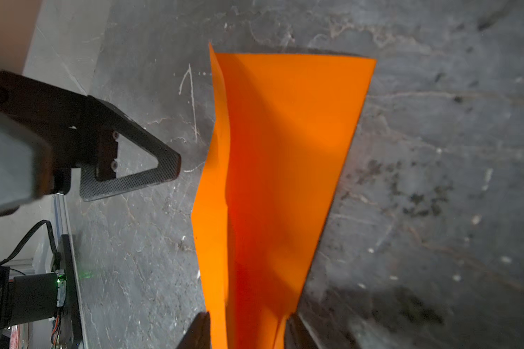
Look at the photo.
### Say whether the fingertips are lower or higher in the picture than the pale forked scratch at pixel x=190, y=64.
lower

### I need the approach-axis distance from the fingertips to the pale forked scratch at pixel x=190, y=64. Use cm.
16.3 centimeters

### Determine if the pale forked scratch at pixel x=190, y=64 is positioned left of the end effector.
yes

